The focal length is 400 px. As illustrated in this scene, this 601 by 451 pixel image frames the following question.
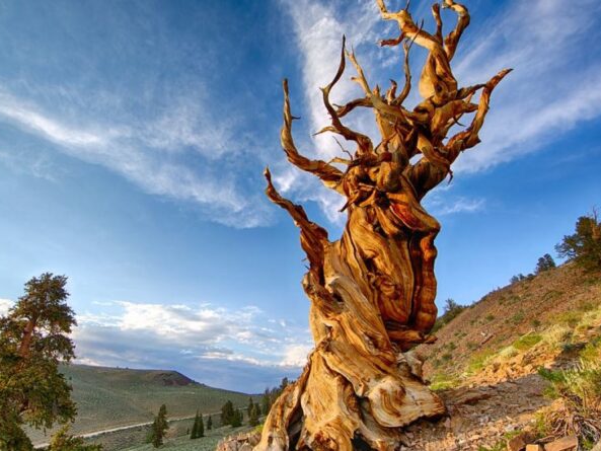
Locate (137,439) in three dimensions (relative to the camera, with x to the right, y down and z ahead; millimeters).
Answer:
(-18977, 24889, 44375)

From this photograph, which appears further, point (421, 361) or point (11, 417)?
point (11, 417)

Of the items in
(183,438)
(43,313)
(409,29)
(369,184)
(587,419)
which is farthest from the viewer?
(183,438)

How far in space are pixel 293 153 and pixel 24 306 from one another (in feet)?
31.1

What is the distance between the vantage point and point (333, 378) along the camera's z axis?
548 centimetres

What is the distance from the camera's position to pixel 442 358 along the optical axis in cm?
2327

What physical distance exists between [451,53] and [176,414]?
8114 centimetres

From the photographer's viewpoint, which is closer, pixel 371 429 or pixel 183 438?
pixel 371 429

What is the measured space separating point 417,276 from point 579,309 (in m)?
12.5

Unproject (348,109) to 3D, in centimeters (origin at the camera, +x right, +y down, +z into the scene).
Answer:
(96, -238, 833)

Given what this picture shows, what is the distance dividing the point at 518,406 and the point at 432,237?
2669mm

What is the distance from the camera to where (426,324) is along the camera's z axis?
6.70 meters

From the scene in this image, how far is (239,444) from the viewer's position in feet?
20.2

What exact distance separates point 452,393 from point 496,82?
18.0ft

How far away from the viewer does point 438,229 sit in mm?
6666

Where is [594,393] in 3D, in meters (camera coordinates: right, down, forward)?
(2.51, 1.45, 3.70)

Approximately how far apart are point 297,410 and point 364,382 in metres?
1.23

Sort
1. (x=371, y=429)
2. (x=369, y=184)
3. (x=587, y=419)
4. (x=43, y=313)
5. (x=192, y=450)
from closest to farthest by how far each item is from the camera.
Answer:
1. (x=587, y=419)
2. (x=371, y=429)
3. (x=369, y=184)
4. (x=43, y=313)
5. (x=192, y=450)

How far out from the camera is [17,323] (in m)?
10.6

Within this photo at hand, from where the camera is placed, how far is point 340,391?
5277mm

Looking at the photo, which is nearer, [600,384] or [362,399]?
[600,384]

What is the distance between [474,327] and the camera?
88.6 ft

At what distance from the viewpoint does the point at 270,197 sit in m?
7.33
